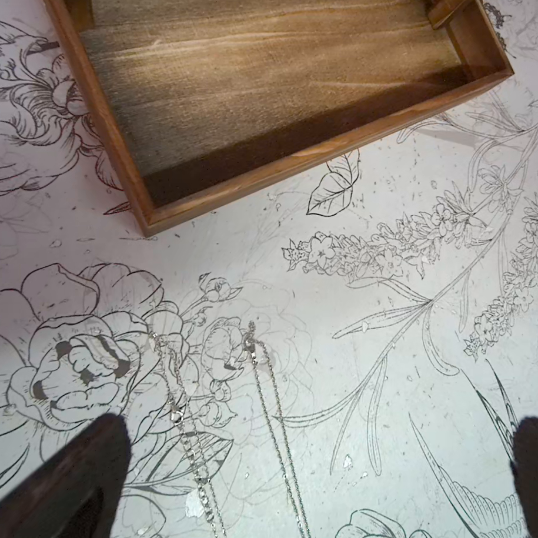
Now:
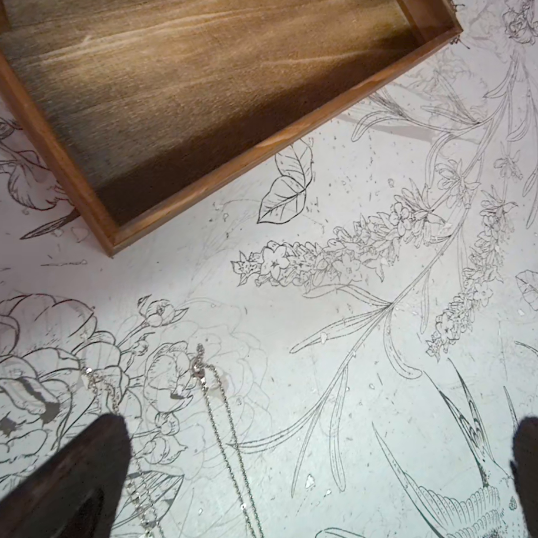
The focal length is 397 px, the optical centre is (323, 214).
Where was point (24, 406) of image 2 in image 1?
[101, 361]
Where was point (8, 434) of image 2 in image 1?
[87, 383]
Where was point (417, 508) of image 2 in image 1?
[451, 502]
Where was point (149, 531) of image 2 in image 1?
[201, 486]
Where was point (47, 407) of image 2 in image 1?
[119, 364]
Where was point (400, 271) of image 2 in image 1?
[440, 270]
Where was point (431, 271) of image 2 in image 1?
[471, 272]
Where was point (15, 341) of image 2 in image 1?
[96, 303]
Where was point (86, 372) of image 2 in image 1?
[153, 336]
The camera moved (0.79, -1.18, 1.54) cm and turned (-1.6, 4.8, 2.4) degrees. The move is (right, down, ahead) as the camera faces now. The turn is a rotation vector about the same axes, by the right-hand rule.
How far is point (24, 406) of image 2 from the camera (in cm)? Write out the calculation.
Same point in image 1: (101, 361)
Lens distortion: small, but non-square pixels can throw off triangulation
Depth ≈ 17.7 cm
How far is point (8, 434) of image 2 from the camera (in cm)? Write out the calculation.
Same point in image 1: (87, 383)
Lens distortion: small, but non-square pixels can throw off triangulation
Depth ≈ 17.3 cm
